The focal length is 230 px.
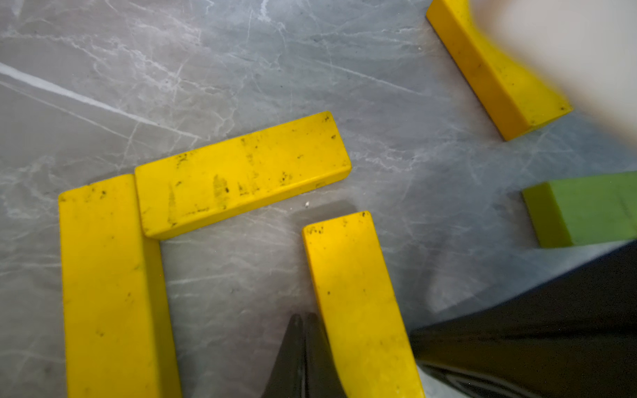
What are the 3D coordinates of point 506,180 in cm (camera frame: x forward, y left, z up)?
(13.0, -9.8, 1.0)

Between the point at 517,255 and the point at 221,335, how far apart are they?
141mm

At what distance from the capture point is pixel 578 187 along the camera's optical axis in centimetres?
11.7

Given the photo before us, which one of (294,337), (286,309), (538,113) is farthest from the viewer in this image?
(538,113)

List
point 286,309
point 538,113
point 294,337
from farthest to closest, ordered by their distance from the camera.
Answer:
point 538,113, point 286,309, point 294,337

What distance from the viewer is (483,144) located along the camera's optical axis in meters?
0.134

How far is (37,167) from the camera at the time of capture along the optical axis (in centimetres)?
10.5

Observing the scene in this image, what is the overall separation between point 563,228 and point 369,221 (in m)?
0.090

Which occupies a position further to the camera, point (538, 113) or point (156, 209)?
point (538, 113)

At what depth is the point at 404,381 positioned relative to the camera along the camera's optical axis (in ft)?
0.290

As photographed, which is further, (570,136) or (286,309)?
(570,136)

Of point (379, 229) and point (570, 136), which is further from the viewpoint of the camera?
point (570, 136)

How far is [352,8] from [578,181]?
0.492 ft

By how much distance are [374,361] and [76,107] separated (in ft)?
0.587

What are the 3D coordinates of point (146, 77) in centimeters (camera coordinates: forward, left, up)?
(12.2, 9.5, 6.2)

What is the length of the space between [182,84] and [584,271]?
0.172m

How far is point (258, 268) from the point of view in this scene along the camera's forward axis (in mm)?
105

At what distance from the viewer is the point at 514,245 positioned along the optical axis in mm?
121

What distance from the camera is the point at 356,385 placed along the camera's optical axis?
0.283ft

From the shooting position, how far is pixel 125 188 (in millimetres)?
93

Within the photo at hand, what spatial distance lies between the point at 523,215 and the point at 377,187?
76 mm

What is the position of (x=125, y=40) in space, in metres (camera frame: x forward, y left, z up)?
(0.126, 0.111, 0.085)

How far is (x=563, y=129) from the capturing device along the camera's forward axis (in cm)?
14.2
